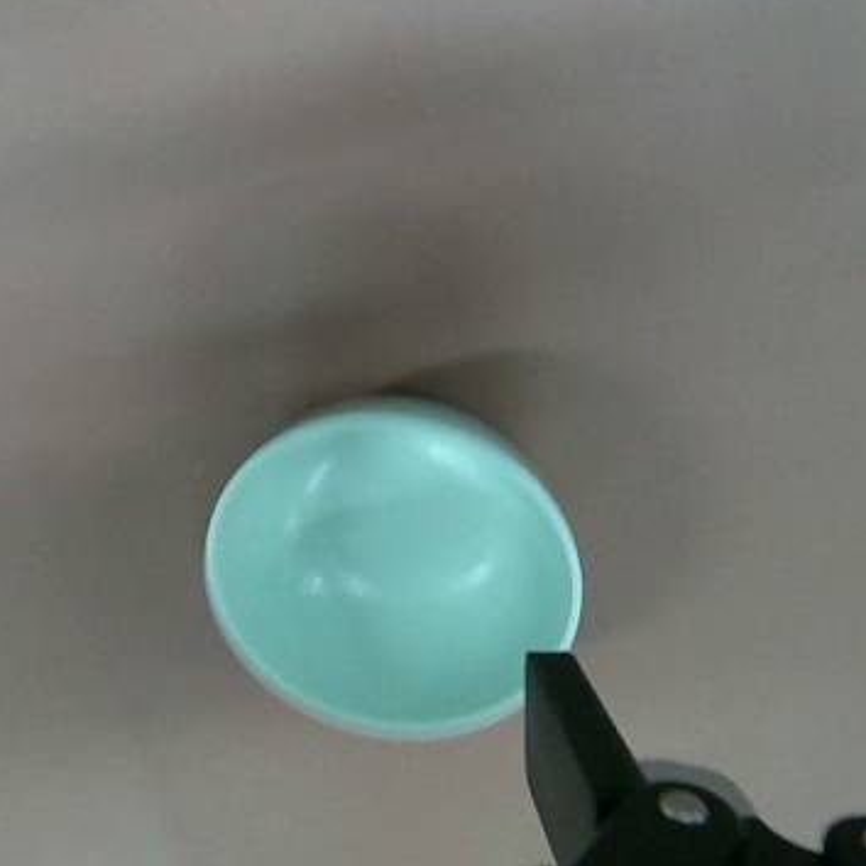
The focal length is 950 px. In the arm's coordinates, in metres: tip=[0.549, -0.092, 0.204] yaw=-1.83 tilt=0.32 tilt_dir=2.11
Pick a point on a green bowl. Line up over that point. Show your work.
Green bowl: pixel (392, 561)
Where the gripper would land: (397, 305)
Offset right in the image ≈ 0.000 m
Offset up in the image ≈ -0.110 m
Image right, in the arm's axes = (cos(yaw), sin(yaw)) = (cos(-1.83), sin(-1.83)) = (-0.256, -0.967)
Image up, in the arm's axes = (-sin(yaw), cos(yaw)) = (0.967, -0.256)
Move = offset right × image right + offset up × image up = 0.000 × (-0.256, -0.967) + (-0.110) × (0.967, -0.256) = (-0.106, 0.028) m
Target = tip + move = (0.549, -0.092) + (-0.106, 0.028) = (0.443, -0.064) m
Length of the move = √((-0.106)² + 0.028²) = 0.110 m
Already lined up (within 0.02 m)? 0.110 ≥ 0.02, so no
